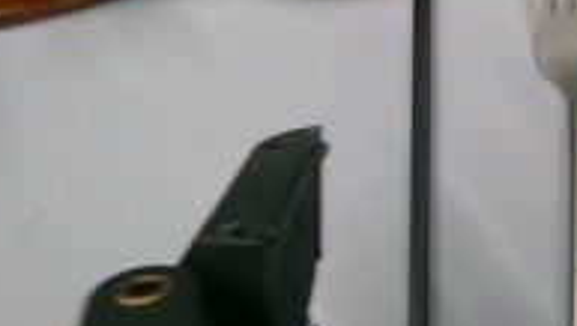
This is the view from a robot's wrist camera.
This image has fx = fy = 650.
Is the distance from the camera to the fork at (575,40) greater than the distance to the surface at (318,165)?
yes

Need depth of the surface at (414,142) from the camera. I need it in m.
Around 0.178 metres.

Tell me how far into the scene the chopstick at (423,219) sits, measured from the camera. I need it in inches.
Its depth is about 6.6 inches.

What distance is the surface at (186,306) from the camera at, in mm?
Approximately 71 millimetres.

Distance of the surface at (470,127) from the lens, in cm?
It's roughly 17.7 centimetres from the lens.

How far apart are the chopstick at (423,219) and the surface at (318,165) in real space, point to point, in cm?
I'd say 7.4 centimetres.

